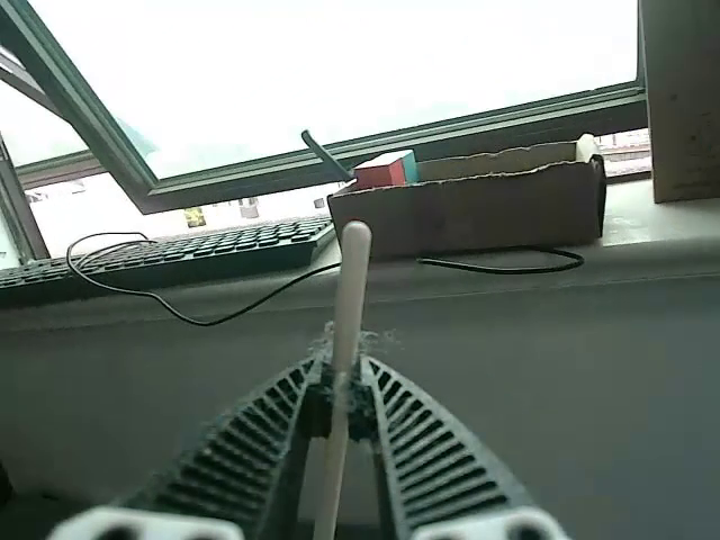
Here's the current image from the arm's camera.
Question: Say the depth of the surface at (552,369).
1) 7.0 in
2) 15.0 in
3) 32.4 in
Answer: 2

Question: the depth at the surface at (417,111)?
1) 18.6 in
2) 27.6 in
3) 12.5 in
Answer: 2

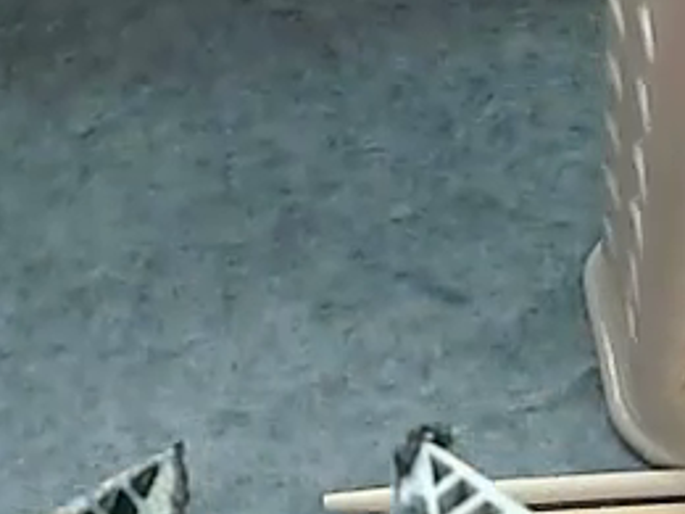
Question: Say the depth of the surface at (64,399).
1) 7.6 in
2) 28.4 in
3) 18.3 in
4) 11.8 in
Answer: 4

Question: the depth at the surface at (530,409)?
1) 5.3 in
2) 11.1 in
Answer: 2

